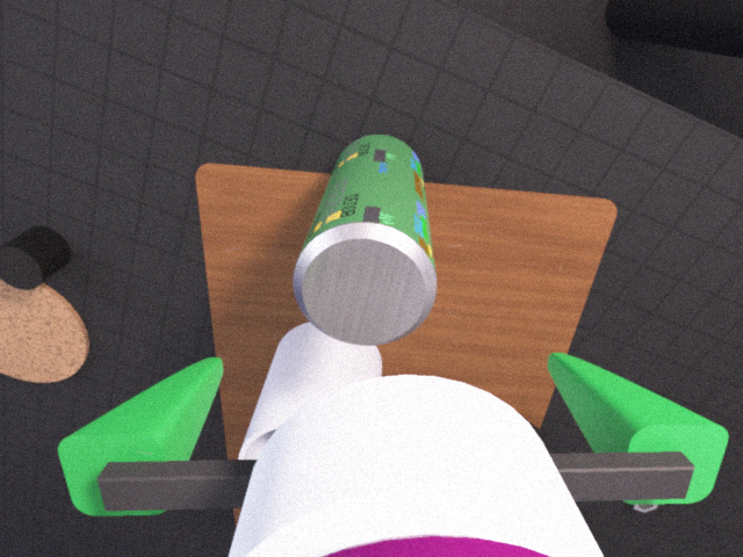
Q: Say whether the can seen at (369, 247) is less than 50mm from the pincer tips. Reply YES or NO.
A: YES
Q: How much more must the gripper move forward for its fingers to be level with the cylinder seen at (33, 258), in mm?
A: About 147mm.
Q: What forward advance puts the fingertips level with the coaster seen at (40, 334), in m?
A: Approximately 0.190m.
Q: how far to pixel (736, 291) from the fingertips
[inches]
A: Distance is 11.2in.
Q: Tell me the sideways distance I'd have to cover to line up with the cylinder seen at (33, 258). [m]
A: About 0.211m to the left.
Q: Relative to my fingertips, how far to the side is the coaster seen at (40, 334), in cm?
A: Roughly 25.1cm to the left.
